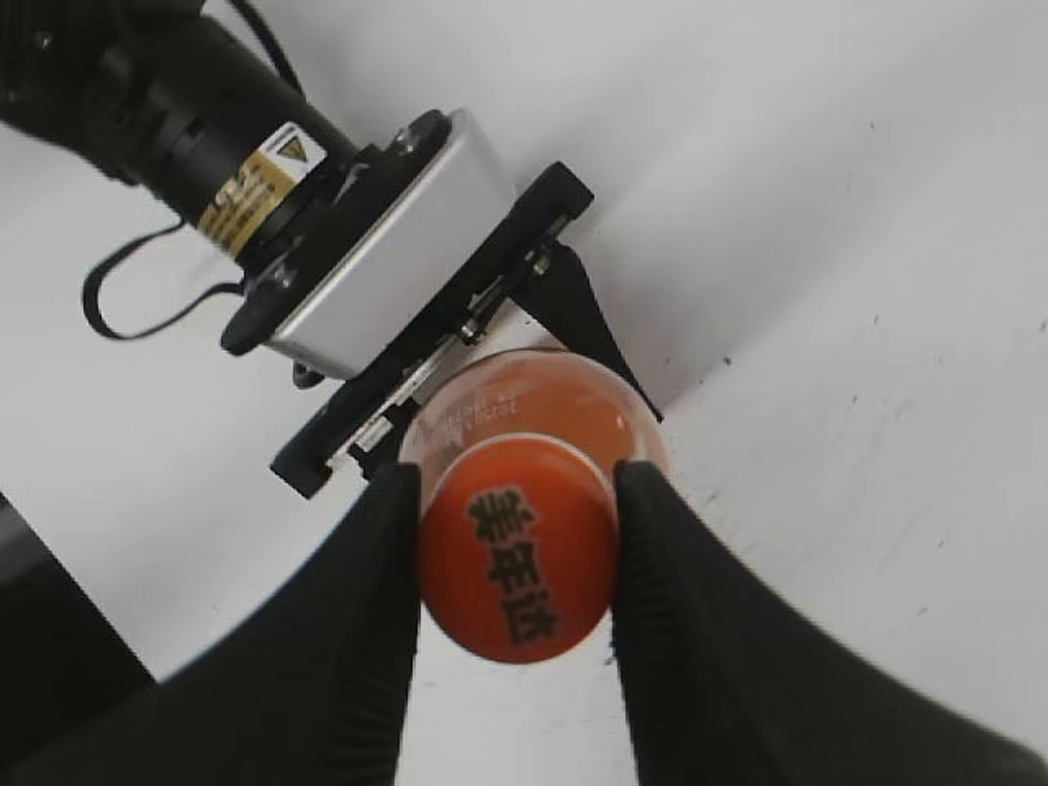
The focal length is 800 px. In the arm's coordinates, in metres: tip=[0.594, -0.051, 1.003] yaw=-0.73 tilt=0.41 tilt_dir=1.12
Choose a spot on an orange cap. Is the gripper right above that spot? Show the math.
Orange cap: at (518, 549)
Spot straight below the gripper: (520, 530)
Gap right in the image: about 0.000 m
Gap up in the image: about 0.000 m
Image right, in the arm's axes = (cos(yaw), sin(yaw)) = (cos(-0.73), sin(-0.73)) = (0.745, -0.667)
Image up, in the arm's axes = (-sin(yaw), cos(yaw)) = (0.667, 0.745)
Move = gap right * image right + gap up * image up = 0.000 * (0.745, -0.667) + 0.000 * (0.667, 0.745) = (0.000, 0.000) m
Goal = tip + move = (0.594, -0.051) + (0.000, 0.000) = (0.594, -0.051) m
Length of the move = sqrt(0.000^2 + 0.000^2) = 0.000 m
Lined up (within 0.02 m)? 0.000 < 0.02, so yes
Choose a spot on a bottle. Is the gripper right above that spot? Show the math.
Bottle: at (518, 442)
Spot straight below the gripper: (520, 530)
Gap right in the image: about -0.001 m
Gap up in the image: about 0.014 m
Image right, in the arm's axes = (cos(yaw), sin(yaw)) = (cos(-0.73), sin(-0.73)) = (0.745, -0.667)
Image up, in the arm's axes = (-sin(yaw), cos(yaw)) = (0.667, 0.745)
Move = gap right * image right + gap up * image up = -0.001 * (0.745, -0.667) + 0.014 * (0.667, 0.745) = (0.009, 0.011) m
Goal = tip + move = (0.594, -0.051) + (0.009, 0.011) = (0.603, -0.040) m
Length of the move = sqrt(0.009^2 + 0.011^2) = 0.014 m
Lined up (within 0.02 m)? 0.014 < 0.02, so yes
